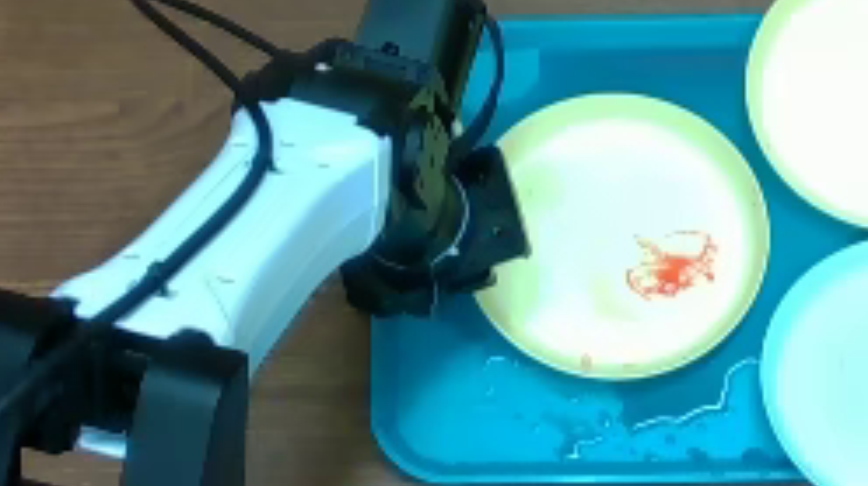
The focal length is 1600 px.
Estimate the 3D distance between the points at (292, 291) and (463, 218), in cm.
22.9
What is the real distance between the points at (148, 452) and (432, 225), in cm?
31.4
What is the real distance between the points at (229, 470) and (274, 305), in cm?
8.8
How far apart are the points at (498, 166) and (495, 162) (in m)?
0.003
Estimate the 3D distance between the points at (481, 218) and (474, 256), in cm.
2.1
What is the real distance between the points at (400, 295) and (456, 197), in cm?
7.1
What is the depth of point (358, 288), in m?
0.85
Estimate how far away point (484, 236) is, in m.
0.84
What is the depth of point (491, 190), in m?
0.85
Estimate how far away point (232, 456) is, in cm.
51.1
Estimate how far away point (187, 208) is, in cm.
57.8
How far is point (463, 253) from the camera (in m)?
0.84
